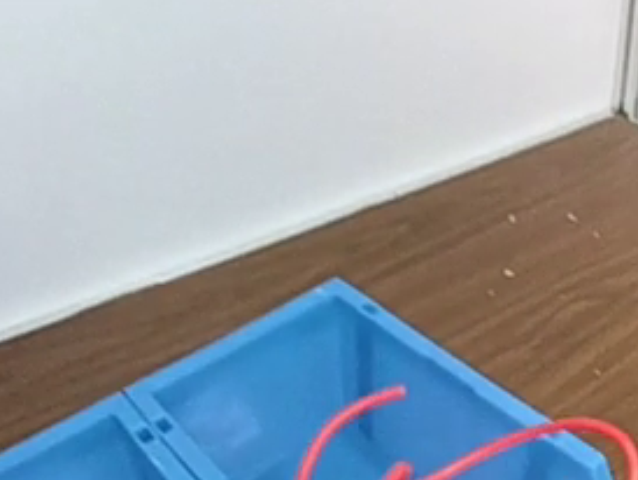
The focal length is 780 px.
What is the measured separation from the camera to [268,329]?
1.483 ft

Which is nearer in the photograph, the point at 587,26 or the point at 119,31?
the point at 119,31

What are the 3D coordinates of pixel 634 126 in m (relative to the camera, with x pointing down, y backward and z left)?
(-0.133, -0.879, -0.378)

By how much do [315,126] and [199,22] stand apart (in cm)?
16.1

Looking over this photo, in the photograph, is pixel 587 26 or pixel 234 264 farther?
pixel 587 26

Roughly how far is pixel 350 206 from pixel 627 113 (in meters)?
0.420

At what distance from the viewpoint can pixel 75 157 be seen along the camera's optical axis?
62.6cm

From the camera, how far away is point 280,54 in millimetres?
677

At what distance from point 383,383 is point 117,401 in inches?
6.33

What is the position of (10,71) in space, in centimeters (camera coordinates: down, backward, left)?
(-12.8, -56.4, 23.9)

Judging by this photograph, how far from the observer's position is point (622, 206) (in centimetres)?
73.7

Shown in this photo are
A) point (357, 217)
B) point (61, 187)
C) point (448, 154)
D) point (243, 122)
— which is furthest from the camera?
point (448, 154)

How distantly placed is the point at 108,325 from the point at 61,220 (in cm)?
9.7

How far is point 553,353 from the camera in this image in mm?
575

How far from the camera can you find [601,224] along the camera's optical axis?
0.712 metres

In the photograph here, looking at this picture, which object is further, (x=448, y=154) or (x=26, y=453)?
(x=448, y=154)

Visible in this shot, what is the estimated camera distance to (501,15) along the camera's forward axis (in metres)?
0.783

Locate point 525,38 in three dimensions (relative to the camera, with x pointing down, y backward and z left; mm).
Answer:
(-218, -813, -224)

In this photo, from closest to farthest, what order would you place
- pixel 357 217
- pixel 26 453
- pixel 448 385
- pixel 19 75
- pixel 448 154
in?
pixel 26 453, pixel 448 385, pixel 19 75, pixel 357 217, pixel 448 154

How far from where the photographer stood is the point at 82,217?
654 mm

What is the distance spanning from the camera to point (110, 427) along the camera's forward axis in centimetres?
40.3

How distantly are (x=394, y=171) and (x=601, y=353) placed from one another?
1.036 ft

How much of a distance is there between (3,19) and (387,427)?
1.324ft
